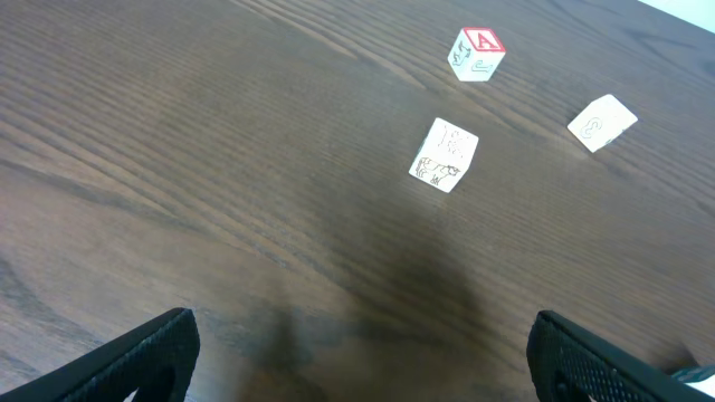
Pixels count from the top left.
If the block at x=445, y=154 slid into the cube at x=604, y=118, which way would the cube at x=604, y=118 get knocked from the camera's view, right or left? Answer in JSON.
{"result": "right"}
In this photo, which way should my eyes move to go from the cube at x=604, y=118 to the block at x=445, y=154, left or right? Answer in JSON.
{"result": "left"}
